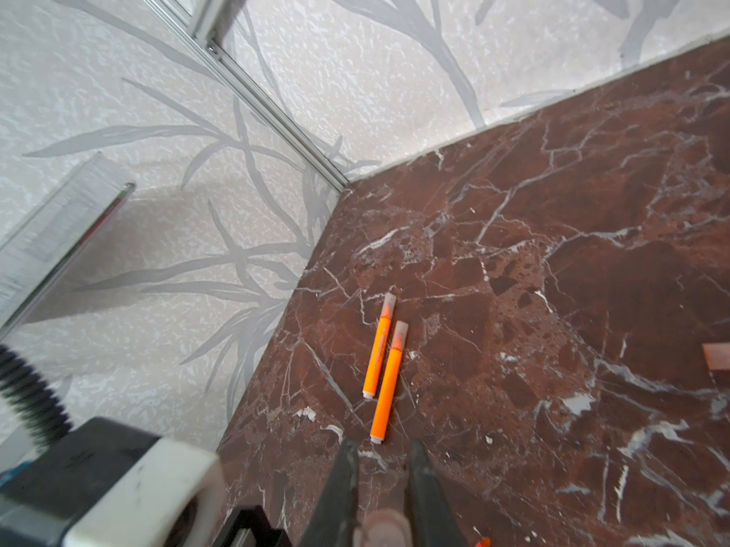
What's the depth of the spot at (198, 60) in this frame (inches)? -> approx. 24.6 inches
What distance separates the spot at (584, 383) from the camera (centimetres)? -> approx. 23.7 centimetres
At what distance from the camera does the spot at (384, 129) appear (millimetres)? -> approx. 632 millimetres
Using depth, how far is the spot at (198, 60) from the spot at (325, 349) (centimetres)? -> approx. 58.8 centimetres
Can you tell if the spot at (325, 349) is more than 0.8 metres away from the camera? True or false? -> false
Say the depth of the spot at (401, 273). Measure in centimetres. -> approx. 45.8 centimetres
